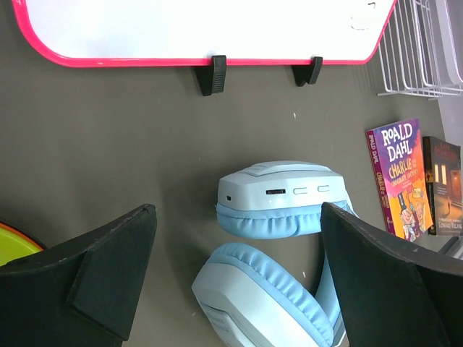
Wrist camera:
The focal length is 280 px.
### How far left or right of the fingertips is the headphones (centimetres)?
right 1.2 cm

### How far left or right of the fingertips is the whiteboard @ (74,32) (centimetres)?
left 9.7 cm

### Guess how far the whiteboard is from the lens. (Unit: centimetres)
16.6 cm

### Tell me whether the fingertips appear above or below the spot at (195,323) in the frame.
above

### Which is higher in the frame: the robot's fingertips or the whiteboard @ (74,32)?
the whiteboard @ (74,32)

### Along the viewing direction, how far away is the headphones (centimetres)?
17.2 cm

